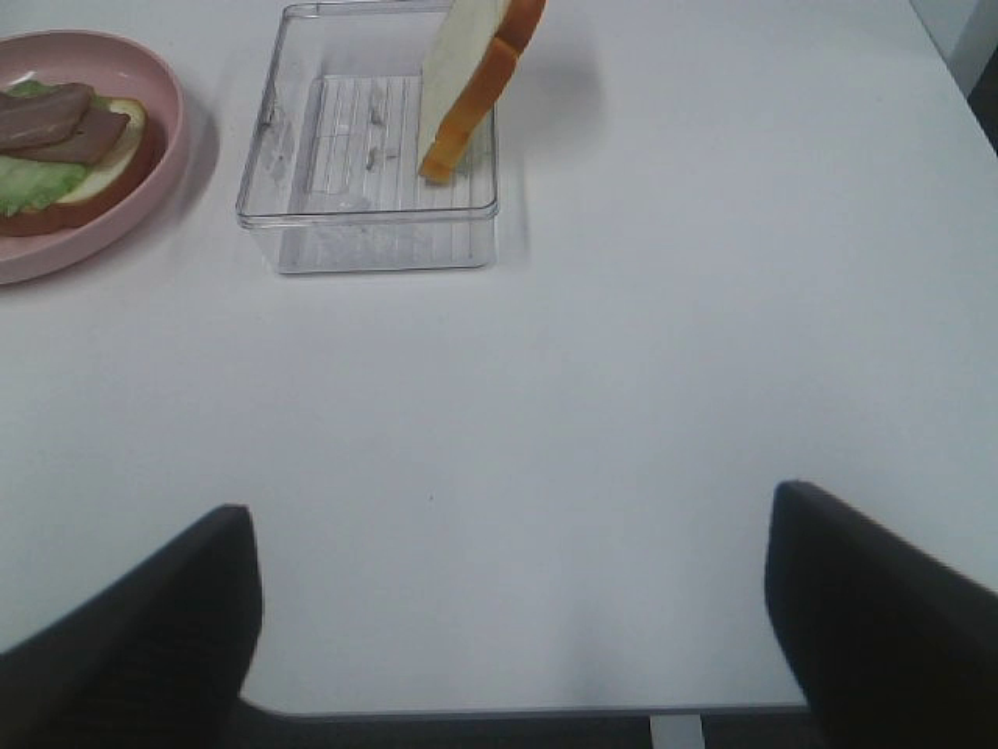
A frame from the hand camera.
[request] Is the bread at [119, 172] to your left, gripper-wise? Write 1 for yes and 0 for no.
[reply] 1
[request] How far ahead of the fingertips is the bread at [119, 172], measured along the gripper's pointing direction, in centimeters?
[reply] 35.5
